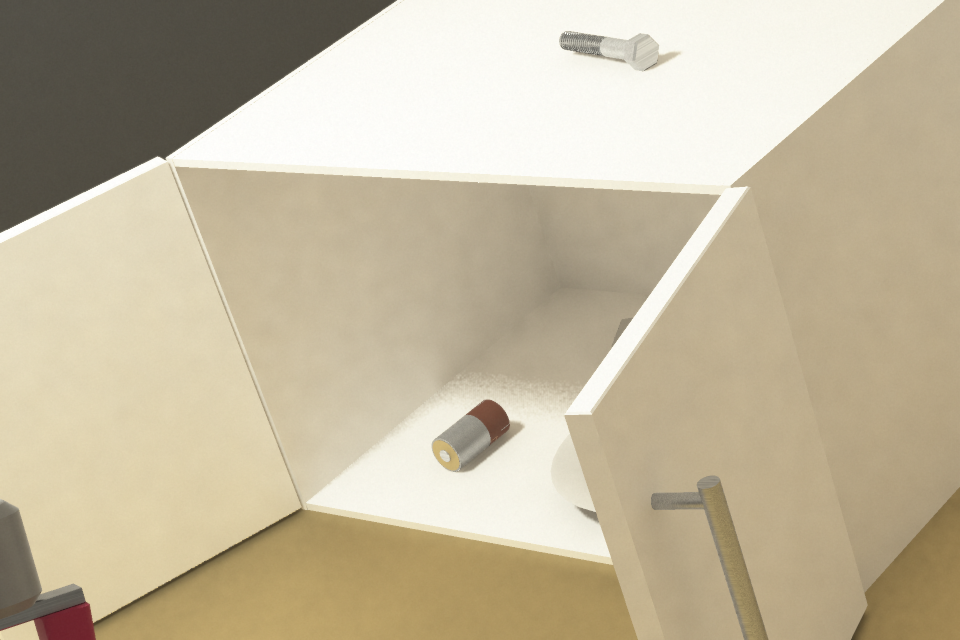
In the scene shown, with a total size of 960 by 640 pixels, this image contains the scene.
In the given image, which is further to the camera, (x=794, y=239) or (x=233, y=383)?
(x=233, y=383)

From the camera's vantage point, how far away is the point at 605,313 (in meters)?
1.794

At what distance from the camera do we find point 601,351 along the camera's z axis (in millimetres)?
1743

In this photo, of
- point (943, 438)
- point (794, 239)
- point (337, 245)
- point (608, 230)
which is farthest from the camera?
point (608, 230)

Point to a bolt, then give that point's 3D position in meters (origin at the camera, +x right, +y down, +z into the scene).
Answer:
(626, 50), at (0.085, -0.156, 1.456)

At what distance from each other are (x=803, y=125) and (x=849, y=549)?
23.2 cm

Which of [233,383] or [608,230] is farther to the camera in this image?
[608,230]

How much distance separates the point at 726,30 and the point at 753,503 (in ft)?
1.122

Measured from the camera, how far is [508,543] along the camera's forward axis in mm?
1558

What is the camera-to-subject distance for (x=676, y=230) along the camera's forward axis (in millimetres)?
1748

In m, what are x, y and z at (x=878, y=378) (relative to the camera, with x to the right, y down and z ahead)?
(0.221, 0.032, 1.393)

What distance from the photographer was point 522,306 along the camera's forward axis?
5.988 ft

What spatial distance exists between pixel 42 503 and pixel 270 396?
0.165 meters

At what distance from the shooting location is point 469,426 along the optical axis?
1.651 meters

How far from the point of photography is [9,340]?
1549 mm

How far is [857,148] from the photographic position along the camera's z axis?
53.59 inches

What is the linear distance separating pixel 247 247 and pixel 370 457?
0.593 ft

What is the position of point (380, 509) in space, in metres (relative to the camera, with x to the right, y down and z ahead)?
(-0.065, 0.123, 1.639)
